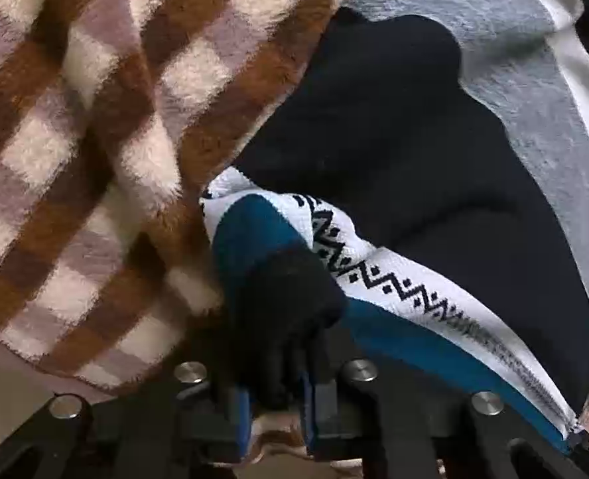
Q: How far off is the point at (408,152) from the point at (334,452)? Give it in inches. Just the number.
A: 3.6
Q: How far off is the point at (205,403) from the point at (223,107)? Give it in inches. Just the number.
A: 2.8
Q: How far off is the point at (418,159) from the point at (230,170)? Give it in inches. Just the number.
A: 2.4
Q: is the point at (334,452) more distant from the lens than the point at (408,152)
Reply YES or NO.
A: NO
Q: Where along the depth axis is the point at (418,159), counting from the camera? Give it in inches. Just the number.
A: 5.0
Q: Estimate the camera's range to the point at (471,18). Give it in inches. Just the number.
A: 5.0
Q: Is it the point at (205,403) or the point at (230,170) that's farther from the camera?
A: point at (230,170)
